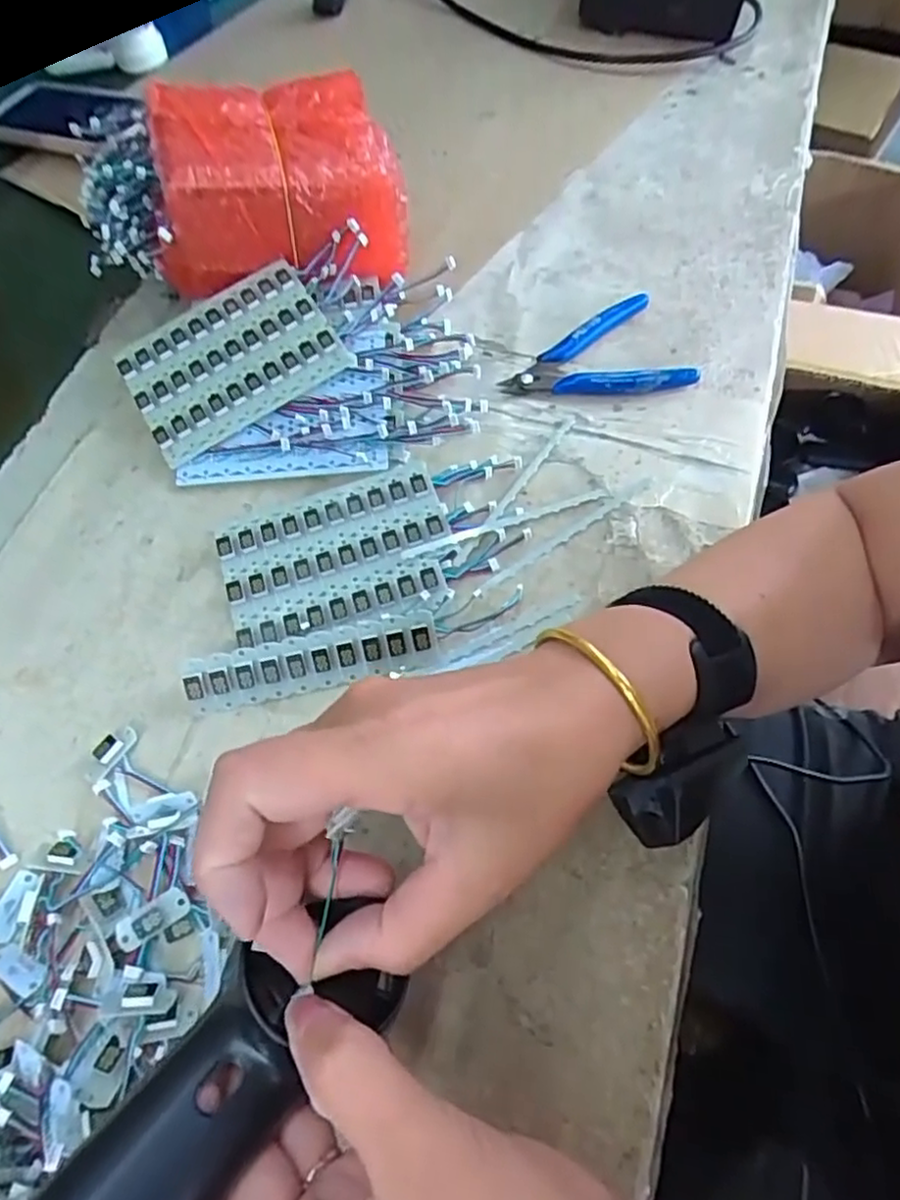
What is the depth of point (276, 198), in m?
0.41
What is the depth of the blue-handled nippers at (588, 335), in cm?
44.1
